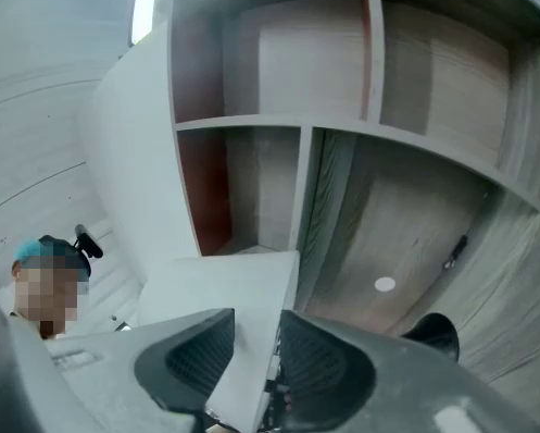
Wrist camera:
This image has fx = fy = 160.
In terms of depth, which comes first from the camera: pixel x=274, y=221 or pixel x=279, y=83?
Pixel x=279, y=83
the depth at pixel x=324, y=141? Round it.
About 26 centimeters
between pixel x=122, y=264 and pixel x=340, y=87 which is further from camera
Pixel x=122, y=264
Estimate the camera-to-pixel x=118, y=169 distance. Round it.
About 67 centimeters
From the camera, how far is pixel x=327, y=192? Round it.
About 30 centimeters
